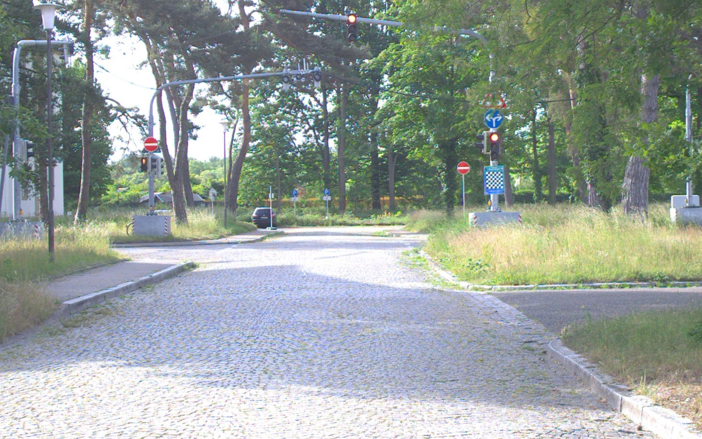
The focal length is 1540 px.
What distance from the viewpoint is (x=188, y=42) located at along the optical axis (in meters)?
65.8

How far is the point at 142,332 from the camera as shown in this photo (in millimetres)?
18419

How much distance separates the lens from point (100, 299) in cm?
2354

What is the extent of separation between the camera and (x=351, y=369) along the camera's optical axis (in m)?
13.9

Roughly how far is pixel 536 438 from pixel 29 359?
25.4 ft

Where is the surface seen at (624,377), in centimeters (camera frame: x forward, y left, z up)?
(1273, -226, -130)

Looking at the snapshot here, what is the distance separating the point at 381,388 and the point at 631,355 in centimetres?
231

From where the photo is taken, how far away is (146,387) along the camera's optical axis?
1277 cm

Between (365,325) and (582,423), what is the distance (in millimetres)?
7793

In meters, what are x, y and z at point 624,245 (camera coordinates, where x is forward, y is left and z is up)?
(29.26, -5.21, -0.49)

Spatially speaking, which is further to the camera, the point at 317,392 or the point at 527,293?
the point at 527,293

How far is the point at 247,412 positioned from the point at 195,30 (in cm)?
5661

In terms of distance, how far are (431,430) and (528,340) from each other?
6.98 metres

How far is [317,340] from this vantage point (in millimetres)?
16602

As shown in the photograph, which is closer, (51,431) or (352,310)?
(51,431)

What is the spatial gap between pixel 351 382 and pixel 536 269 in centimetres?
1533

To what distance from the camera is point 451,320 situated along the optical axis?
19.9 meters

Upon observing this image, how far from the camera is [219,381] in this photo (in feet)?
42.9

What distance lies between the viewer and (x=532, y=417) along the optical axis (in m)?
11.2

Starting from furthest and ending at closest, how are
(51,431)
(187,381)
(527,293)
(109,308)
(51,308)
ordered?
1. (527,293)
2. (109,308)
3. (51,308)
4. (187,381)
5. (51,431)

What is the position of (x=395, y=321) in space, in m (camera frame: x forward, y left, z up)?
(19.37, -0.55, -1.28)

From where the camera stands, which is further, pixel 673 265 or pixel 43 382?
pixel 673 265

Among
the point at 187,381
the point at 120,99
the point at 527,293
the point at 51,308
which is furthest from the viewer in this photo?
the point at 120,99
